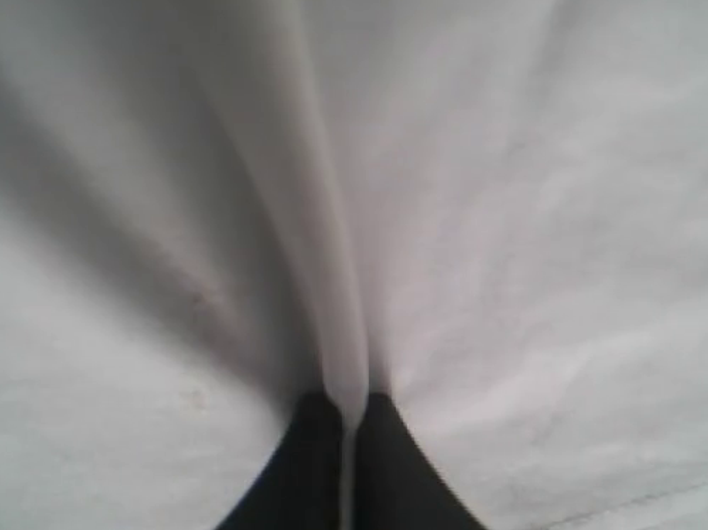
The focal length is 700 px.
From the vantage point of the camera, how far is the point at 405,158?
98 mm

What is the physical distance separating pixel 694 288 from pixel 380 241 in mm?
55

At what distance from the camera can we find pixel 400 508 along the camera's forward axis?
0.082 meters

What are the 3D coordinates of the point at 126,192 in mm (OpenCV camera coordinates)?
(-31, -10, 96)

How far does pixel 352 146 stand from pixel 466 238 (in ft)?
0.080

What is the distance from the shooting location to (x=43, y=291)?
10.3cm

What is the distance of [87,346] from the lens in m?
0.109

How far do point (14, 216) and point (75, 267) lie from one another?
1.1 cm

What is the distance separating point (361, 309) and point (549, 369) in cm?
3.8

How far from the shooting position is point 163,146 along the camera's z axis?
93mm

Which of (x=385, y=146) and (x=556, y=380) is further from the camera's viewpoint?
(x=556, y=380)

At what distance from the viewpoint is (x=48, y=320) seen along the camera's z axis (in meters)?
0.105

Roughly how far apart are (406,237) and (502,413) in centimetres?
4.3

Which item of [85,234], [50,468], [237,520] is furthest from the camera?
[50,468]

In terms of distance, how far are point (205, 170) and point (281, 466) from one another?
0.135ft

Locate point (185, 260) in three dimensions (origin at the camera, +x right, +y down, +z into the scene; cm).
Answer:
(-2.5, -0.1, 10.3)

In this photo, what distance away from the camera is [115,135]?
9.1cm

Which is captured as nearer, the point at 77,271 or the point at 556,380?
the point at 77,271

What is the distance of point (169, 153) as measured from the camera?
0.308ft

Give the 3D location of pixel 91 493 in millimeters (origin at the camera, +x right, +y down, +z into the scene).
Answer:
(-46, 40, 124)

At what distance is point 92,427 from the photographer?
4.58 inches

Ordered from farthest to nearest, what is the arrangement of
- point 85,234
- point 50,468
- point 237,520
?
point 50,468, point 85,234, point 237,520

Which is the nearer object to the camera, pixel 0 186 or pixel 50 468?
pixel 0 186
